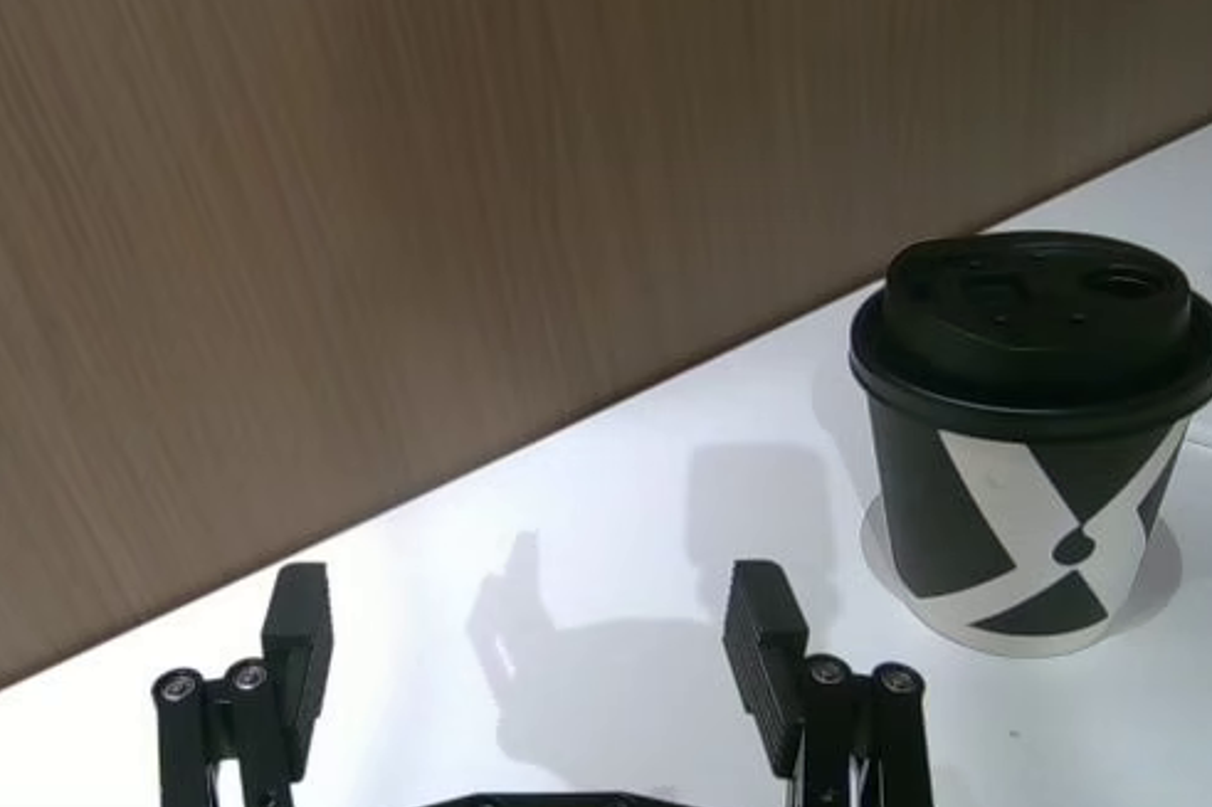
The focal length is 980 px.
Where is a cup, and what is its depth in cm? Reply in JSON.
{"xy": [1035, 371], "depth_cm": 22.2}
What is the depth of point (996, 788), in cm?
23.0
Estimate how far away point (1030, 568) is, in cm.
25.1
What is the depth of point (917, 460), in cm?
25.2
